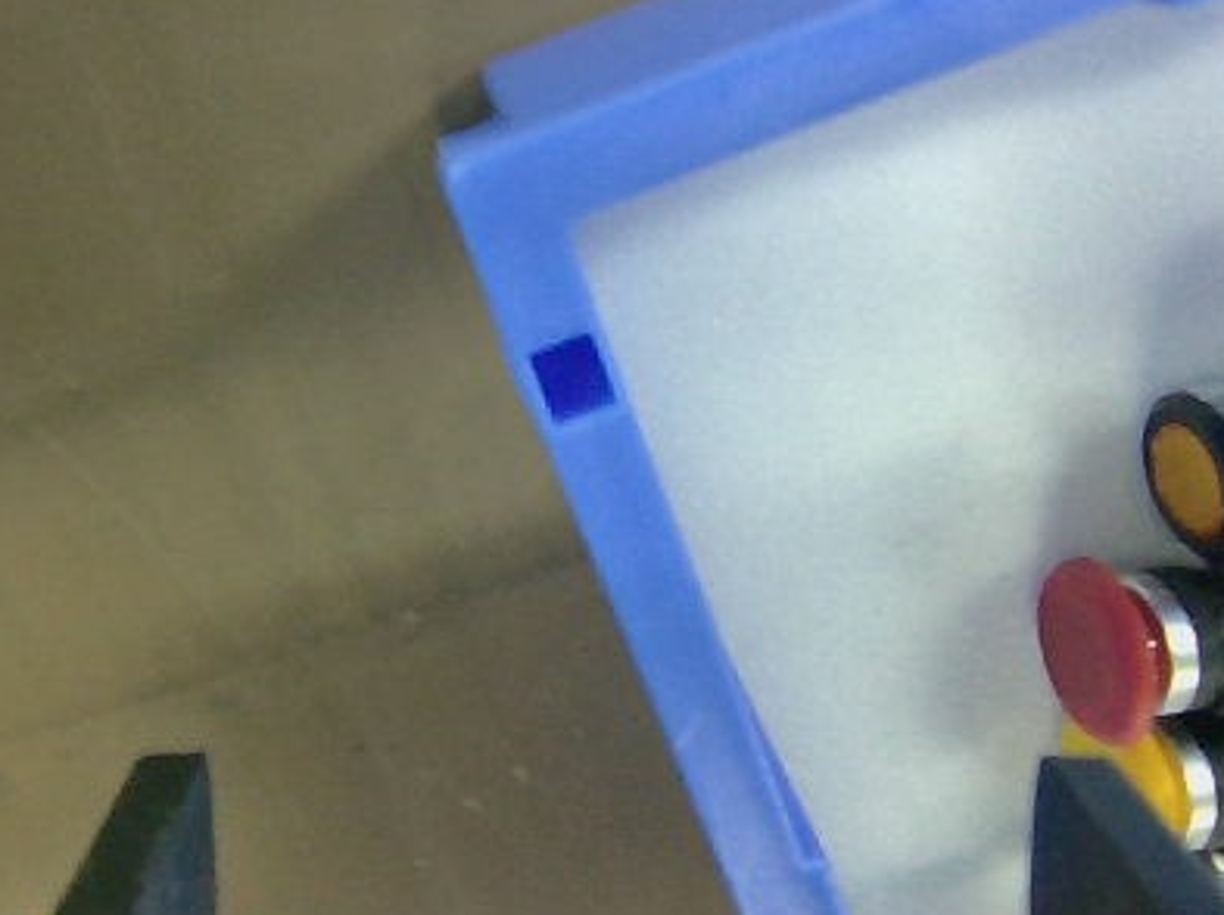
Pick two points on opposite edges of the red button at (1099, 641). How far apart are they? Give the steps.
True size ≈ 3.9 cm
Edge pixels: (1061, 564), (1145, 731)
Size in pixels = √((1145 − 1061)² + (731 − 564)²) = 187 px
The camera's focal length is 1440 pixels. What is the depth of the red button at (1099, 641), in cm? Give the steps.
Distance = focal length × true size ÷ size in pixels = 1440 × 3.9 ÷ 187 = 30.0 cm
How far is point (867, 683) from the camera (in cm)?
33.4
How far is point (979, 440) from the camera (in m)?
0.32
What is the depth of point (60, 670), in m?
0.33
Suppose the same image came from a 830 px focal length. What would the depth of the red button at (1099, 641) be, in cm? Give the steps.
Distance = focal length × true size ÷ size in pixels = 830 × 3.9 ÷ 187 = 17.3 cm
